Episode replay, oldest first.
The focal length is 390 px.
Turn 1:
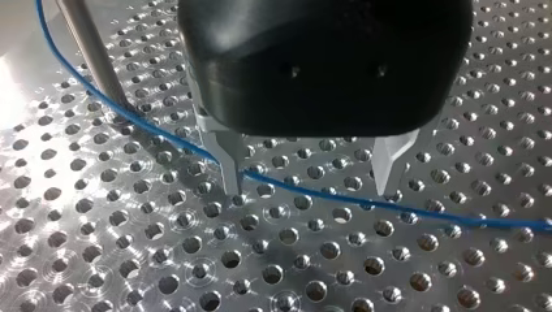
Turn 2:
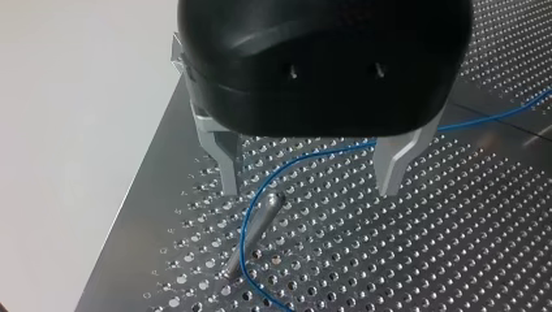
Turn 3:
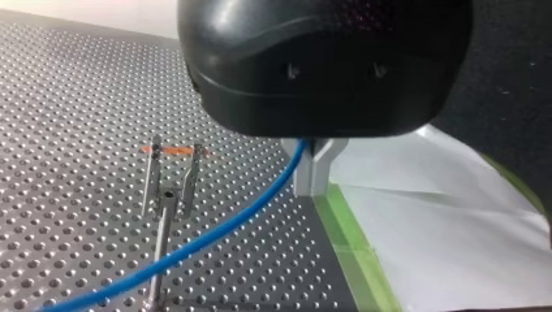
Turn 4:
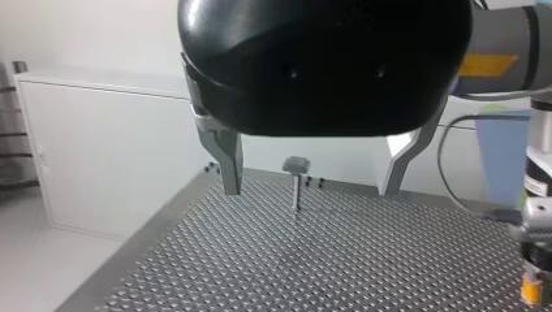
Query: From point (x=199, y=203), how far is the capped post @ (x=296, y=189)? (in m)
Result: The capped post @ (x=296, y=189) lies at a distance from point (x=199, y=203) of about 0.194 metres.
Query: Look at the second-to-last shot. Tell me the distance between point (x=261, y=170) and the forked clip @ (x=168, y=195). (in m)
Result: From point (x=261, y=170) to the forked clip @ (x=168, y=195) it is 0.268 metres.
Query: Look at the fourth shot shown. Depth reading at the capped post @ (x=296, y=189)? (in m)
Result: The depth of the capped post @ (x=296, y=189) is 0.762 metres.
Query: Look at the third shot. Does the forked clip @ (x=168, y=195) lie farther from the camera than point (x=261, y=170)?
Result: No
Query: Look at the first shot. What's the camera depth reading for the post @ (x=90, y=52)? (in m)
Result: Relative to the camera, the post @ (x=90, y=52) sits at a depth of 0.194 metres.
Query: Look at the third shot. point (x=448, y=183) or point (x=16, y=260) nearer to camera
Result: Between point (x=448, y=183) and point (x=16, y=260), the one that comes first in depth is point (x=16, y=260).
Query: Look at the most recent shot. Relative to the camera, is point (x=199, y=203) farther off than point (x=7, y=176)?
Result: No
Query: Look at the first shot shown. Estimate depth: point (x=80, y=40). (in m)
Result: The depth of point (x=80, y=40) is 0.189 metres.
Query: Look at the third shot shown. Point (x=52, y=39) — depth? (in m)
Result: The camera sees point (x=52, y=39) at a depth of 0.690 metres.
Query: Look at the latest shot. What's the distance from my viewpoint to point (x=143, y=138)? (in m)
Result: Relative to the camera, point (x=143, y=138) sits at a depth of 1.496 metres.
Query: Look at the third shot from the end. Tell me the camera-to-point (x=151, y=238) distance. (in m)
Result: From where the picture was taken, point (x=151, y=238) is about 0.358 metres away.
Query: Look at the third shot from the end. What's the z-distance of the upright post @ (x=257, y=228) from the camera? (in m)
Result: The estimated depth of the upright post @ (x=257, y=228) from the camera is 0.265 metres.
